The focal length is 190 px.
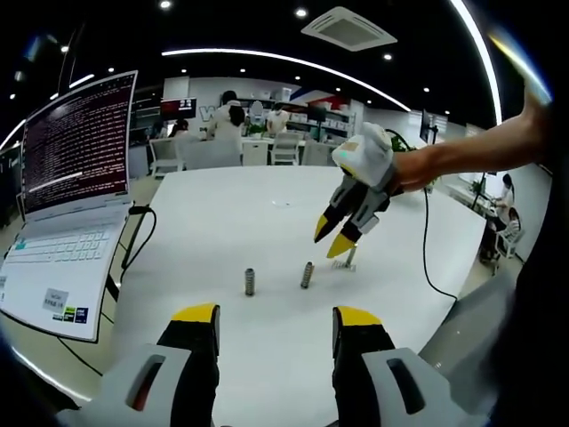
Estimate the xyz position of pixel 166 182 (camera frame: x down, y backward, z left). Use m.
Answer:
(-0.196, -0.806, 0.566)

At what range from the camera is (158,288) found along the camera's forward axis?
0.928 ft

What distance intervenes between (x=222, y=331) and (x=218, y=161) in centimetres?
121.2

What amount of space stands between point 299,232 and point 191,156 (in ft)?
3.183

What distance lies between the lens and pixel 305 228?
1.743 feet

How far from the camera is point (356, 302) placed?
0.999 ft

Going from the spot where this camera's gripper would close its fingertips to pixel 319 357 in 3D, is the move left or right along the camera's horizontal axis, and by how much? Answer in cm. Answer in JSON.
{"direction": "right", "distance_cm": 5.3}

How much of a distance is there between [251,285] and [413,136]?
6.833 meters

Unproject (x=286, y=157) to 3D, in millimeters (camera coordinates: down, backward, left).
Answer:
(-1116, -3148, -120)

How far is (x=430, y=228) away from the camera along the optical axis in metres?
0.615

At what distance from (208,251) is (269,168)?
84.4 centimetres

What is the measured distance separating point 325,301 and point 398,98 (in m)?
6.785

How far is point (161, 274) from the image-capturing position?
1.034ft

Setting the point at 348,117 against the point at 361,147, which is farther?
the point at 348,117

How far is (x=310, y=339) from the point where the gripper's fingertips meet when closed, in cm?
17.6

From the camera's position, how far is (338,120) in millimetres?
5870

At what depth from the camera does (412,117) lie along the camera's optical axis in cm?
443.9

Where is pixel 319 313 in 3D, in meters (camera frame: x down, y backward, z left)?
(0.153, -0.284, -0.067)

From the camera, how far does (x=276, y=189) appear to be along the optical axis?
0.802 m

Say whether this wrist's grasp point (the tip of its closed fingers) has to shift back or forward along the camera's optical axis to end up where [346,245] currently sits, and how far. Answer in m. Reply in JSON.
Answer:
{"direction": "forward", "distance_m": 0.149}

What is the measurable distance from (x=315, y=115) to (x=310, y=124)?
1.613 meters

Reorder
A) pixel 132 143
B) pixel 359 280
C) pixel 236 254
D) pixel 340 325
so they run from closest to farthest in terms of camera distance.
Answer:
pixel 340 325 → pixel 359 280 → pixel 236 254 → pixel 132 143

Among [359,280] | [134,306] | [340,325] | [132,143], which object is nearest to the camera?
[340,325]

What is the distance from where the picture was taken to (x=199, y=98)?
4478 millimetres

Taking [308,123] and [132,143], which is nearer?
[132,143]

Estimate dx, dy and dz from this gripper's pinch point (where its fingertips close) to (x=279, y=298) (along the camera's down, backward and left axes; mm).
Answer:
(74, -193, 4)

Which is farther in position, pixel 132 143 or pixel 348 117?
pixel 348 117
